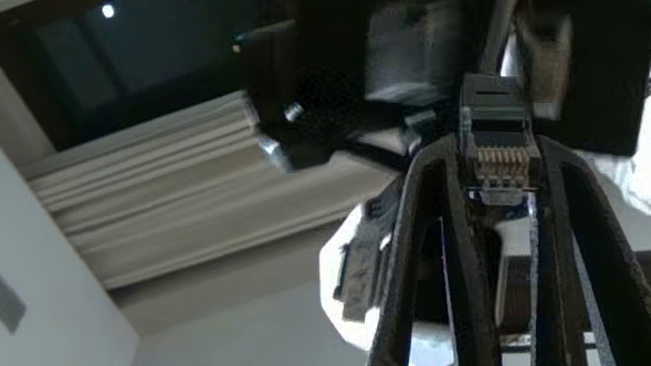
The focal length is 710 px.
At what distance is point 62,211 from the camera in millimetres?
2980

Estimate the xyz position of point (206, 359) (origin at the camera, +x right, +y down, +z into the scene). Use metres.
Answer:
(-0.456, 0.694, 2.902)

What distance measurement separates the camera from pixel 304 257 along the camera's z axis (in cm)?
307.3

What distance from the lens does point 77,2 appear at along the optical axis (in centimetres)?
268.7

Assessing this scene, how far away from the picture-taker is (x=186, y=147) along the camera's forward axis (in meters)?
2.828

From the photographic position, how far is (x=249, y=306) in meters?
3.070

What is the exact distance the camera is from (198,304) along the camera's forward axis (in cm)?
312.1

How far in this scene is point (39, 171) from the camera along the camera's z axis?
2902 mm

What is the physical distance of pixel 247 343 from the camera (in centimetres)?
288.5

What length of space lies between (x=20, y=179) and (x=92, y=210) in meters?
0.286

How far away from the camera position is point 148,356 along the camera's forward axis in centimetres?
305.0

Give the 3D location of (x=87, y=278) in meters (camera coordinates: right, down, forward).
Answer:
(-0.916, 0.375, 2.982)

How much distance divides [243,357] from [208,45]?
1.189 metres

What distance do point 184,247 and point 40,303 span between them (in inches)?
23.27

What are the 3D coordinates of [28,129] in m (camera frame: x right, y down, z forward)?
(-1.085, -0.195, 2.853)
